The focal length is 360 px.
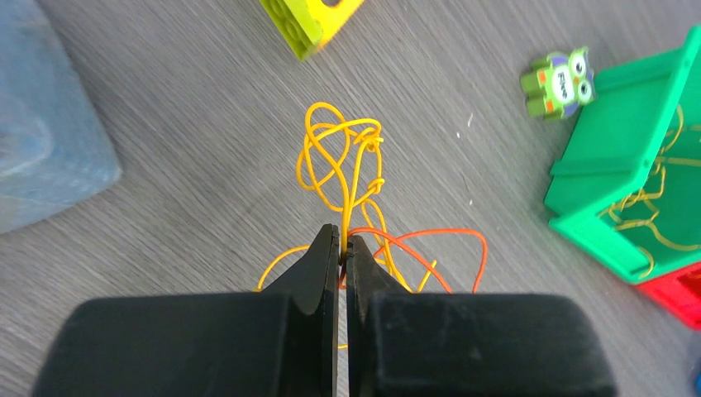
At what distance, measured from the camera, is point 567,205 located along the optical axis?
0.964 ft

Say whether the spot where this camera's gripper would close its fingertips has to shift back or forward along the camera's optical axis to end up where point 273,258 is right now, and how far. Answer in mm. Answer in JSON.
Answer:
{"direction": "forward", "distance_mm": 83}

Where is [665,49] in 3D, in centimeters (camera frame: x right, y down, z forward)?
(34.8, -16.6, 39.2)

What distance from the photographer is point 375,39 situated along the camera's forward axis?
0.259 meters

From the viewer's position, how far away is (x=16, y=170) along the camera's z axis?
0.417 feet

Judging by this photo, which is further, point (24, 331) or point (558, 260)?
point (558, 260)

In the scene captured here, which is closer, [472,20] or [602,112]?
[472,20]

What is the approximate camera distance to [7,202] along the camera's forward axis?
0.468 ft

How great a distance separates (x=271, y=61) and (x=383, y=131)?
3.55 inches

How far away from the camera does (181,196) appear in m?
0.211

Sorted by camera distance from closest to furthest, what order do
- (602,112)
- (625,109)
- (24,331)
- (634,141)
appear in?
(24,331) < (634,141) < (625,109) < (602,112)

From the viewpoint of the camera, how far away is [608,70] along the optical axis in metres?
0.327

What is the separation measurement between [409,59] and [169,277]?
0.729 ft

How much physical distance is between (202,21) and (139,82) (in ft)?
0.172

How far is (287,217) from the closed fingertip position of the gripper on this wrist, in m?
0.095

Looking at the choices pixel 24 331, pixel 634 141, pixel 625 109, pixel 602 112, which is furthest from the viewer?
pixel 602 112

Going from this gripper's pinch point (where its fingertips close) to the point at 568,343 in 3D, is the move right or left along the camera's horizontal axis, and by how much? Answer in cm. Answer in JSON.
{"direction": "right", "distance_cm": 2.3}

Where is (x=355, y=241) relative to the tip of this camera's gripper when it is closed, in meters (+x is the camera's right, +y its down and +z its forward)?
(0.005, -0.003, -0.019)

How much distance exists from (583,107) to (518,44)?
94mm

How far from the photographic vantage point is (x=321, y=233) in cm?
14.3

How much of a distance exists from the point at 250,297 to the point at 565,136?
37.1 centimetres

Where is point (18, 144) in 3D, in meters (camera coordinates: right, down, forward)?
(-0.117, -0.019, 0.124)

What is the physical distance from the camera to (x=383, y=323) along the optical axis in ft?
0.127

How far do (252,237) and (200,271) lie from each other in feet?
0.120

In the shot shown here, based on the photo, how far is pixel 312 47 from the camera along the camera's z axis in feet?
0.722

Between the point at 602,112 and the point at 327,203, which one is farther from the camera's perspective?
the point at 602,112

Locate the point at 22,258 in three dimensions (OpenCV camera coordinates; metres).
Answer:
(-0.170, 0.031, 0.184)
